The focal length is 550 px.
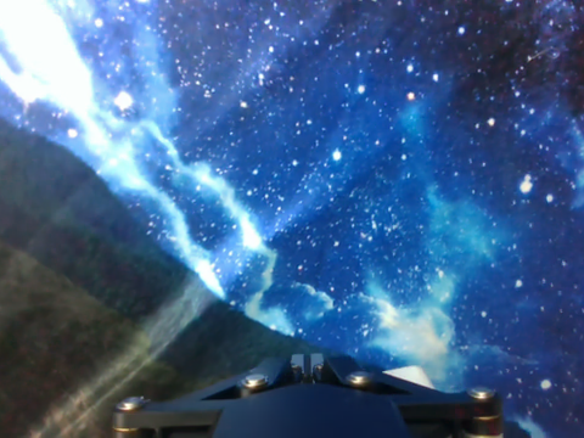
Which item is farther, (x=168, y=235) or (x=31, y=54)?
(x=168, y=235)

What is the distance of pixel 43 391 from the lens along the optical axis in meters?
0.342

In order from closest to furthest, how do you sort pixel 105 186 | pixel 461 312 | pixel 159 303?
pixel 105 186
pixel 159 303
pixel 461 312

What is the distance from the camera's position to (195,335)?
1.121ft

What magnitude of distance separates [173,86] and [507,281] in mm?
239

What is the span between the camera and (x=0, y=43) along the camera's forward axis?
0.280 m

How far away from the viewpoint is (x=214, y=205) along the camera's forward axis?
31.7 centimetres

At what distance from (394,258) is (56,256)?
0.197 metres

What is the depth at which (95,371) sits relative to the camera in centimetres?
34.2

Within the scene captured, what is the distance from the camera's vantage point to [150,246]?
32.1cm

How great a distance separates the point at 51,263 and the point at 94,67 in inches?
4.41

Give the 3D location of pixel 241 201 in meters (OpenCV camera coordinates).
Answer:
(-0.029, -0.010, 0.318)

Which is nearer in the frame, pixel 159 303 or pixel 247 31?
pixel 247 31

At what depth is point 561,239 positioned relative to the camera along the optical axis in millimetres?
347

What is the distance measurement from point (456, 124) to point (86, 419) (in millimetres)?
288

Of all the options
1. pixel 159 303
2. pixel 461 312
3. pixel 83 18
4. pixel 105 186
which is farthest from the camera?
pixel 461 312

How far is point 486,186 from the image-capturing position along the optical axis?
33.0 cm

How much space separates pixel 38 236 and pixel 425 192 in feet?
0.728

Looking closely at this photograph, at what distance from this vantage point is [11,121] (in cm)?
29.2

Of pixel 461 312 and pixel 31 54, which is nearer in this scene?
pixel 31 54

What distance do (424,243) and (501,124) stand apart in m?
0.085

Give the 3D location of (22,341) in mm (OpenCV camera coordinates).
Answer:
(-157, 71, 330)

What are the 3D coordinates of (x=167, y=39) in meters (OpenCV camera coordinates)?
(-0.064, -0.093, 0.287)
